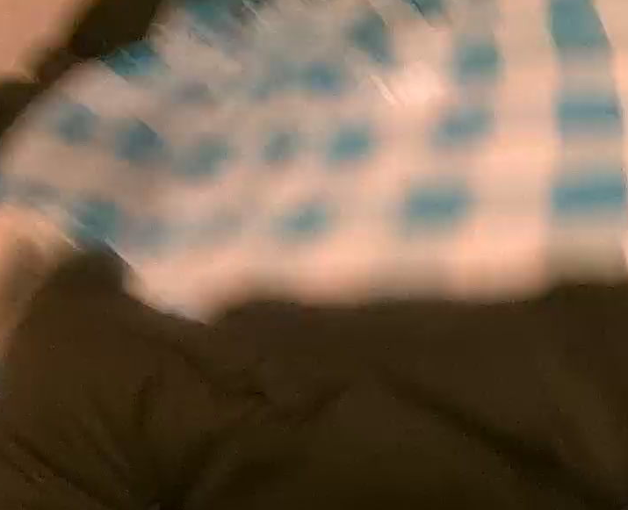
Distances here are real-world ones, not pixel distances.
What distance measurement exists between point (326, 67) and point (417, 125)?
7.78 inches

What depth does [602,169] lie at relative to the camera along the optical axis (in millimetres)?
326

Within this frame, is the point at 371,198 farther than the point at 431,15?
No

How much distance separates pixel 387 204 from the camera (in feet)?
1.307

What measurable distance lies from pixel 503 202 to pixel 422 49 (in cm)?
28.8

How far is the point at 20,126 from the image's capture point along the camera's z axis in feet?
2.014

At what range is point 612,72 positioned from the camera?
40.0 cm

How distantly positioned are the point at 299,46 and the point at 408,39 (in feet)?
0.426

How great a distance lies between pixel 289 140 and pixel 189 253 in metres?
0.156

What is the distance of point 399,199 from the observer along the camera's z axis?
39.7cm

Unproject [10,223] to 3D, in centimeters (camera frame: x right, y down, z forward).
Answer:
(-33.4, -4.9, 53.2)

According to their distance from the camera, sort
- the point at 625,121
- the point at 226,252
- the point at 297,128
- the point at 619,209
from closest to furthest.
the point at 619,209, the point at 625,121, the point at 226,252, the point at 297,128

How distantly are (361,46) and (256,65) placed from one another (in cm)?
12.5

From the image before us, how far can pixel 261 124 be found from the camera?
58.0 centimetres

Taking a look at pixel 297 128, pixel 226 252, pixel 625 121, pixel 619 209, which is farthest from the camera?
pixel 297 128

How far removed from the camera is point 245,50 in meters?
0.642

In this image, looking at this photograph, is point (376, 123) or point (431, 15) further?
point (431, 15)

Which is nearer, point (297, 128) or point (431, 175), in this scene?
point (431, 175)

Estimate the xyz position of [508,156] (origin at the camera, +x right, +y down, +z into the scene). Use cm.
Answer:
(14.0, -7.6, 38.0)

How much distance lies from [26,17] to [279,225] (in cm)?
70.3

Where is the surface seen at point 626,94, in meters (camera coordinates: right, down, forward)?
(0.243, -0.142, 0.375)

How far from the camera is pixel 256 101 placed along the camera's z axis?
603 millimetres

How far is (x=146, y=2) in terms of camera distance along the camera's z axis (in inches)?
25.76
